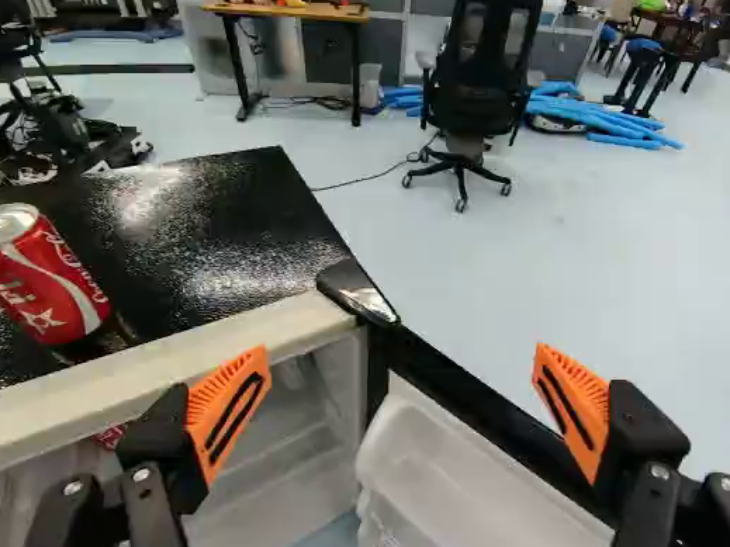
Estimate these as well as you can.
depth reading for the spot at pixel <183, 359>: 0.3 m
the open fridge near <217, 238> z distance from camera: 0.4 m
the spot at pixel <709, 139> to the open fridge near <217, 238> dist: 4.4 m
d(the spot at pixel <677, 501>, the spot at pixel <183, 359>): 0.3 m
lens-to-spot at pixel <709, 139> distance: 2.8 m
